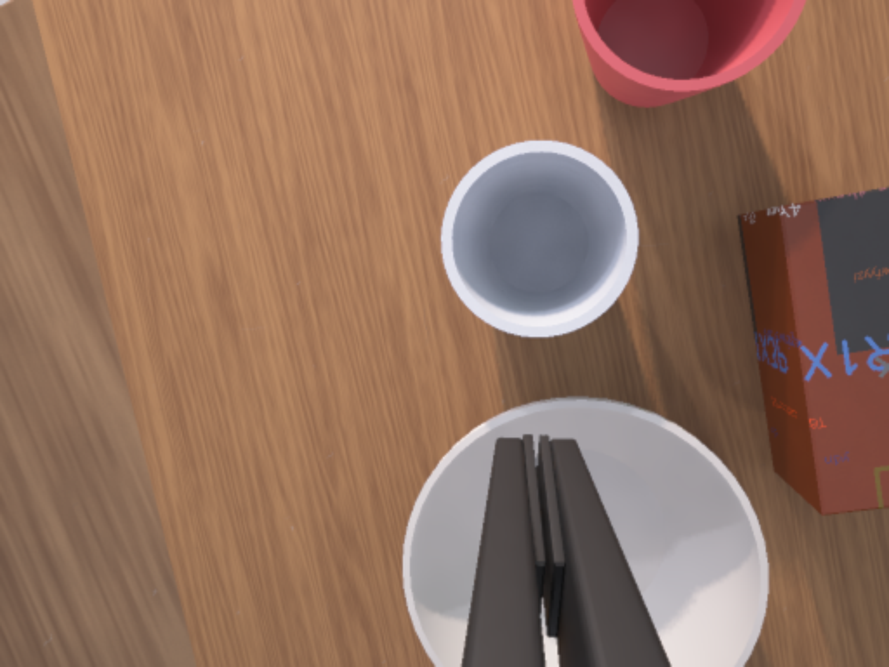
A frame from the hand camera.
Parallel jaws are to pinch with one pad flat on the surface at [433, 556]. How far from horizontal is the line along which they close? 31°
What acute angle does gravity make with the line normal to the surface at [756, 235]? 90°
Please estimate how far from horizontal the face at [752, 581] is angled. 81°
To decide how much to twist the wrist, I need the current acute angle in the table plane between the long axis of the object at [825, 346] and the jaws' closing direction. 79°
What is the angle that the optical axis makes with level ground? 80°
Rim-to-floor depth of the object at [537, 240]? 57 millimeters
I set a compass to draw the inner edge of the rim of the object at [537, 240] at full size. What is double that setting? 48 millimeters
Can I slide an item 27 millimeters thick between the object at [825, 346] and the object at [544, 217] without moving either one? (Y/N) Y
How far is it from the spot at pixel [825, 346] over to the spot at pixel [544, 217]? 99 millimeters
